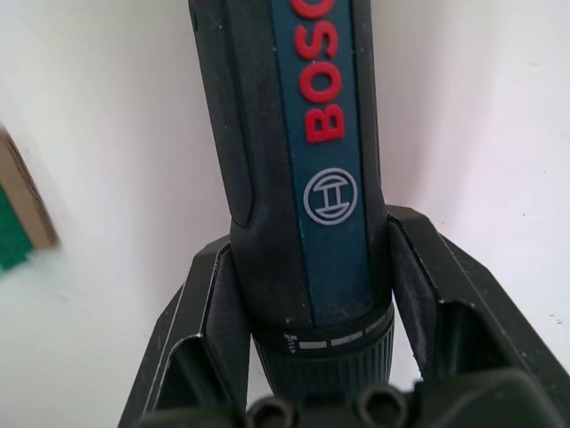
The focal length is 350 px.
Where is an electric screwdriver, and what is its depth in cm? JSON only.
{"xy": [288, 64], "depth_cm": 6.1}
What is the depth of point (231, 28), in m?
0.061
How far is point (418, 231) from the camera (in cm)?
7.5
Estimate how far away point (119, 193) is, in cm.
10.5
